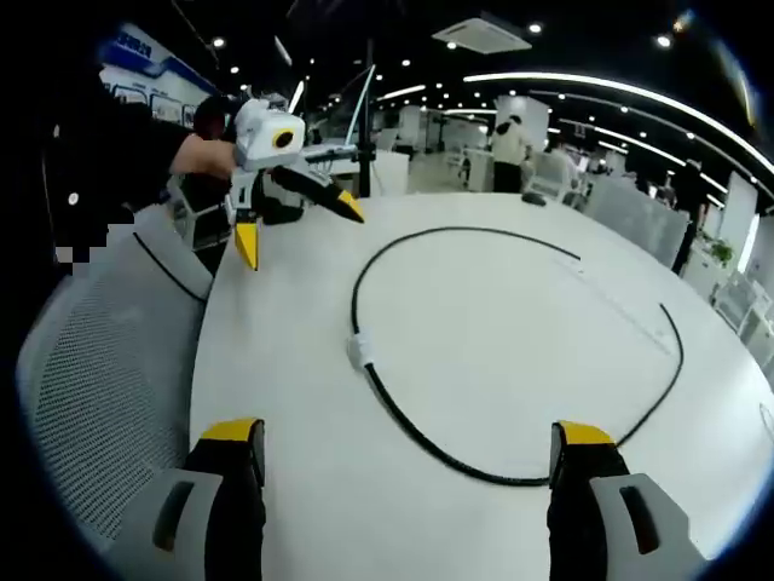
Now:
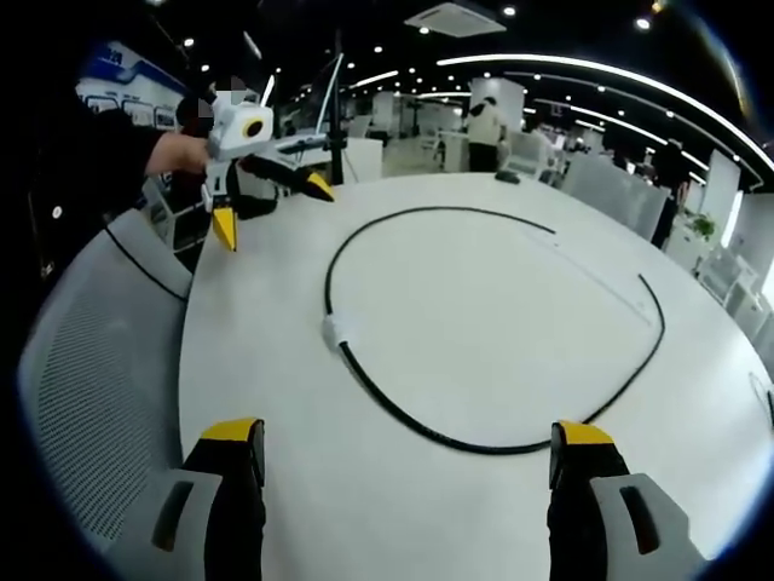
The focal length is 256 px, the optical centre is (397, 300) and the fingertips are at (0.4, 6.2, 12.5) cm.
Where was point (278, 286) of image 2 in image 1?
[302, 298]
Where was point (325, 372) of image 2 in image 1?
[346, 389]
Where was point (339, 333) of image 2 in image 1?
[365, 353]
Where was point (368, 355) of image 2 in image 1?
[394, 377]
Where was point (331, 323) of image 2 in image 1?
[357, 343]
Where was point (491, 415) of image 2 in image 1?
[506, 446]
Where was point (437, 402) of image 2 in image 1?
[455, 428]
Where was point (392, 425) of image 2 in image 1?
[410, 447]
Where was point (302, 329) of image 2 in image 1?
[326, 345]
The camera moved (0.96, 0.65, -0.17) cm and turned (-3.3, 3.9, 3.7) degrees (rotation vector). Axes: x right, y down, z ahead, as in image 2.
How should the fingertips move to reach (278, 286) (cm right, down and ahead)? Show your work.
Match in image 1: (302, 298)
Lens distortion: small
With the camera's turn undone = (302, 298) rotated by (3.3, -3.9, -3.7) degrees = (281, 290)
Disparity in y = 290 − 286 = 4 px, too small to triangulate
Depth by eye ≈ 29.4 cm
Right of the camera ≈ -14.7 cm
Down from the camera ≈ -1.8 cm
Offset = (right, down, depth) − fingertips = (-14.7, -1.8, 29.4) − (0.4, 6.2, 12.5) = (-15.1, -8.0, 16.9) cm
Between the fingers? no
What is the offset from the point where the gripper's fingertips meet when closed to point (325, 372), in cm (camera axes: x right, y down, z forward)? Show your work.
Match in image 1: (346, 389)
Lens distortion: too large to triangulate
Depth by eye ≈ 20.3 cm
Right of the camera ≈ -6.0 cm
Down from the camera ≈ 6.0 cm
Offset = (right, down, depth) − fingertips = (-6.0, 6.0, 20.3) − (0.4, 6.2, 12.5) = (-6.4, -0.2, 7.8) cm
Between the fingers? no
